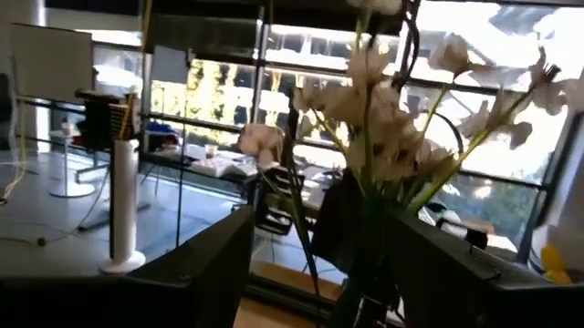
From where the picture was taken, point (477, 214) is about 3.28 meters away.
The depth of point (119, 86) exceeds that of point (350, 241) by 3.53 meters.
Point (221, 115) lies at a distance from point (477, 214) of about 3.23 meters.
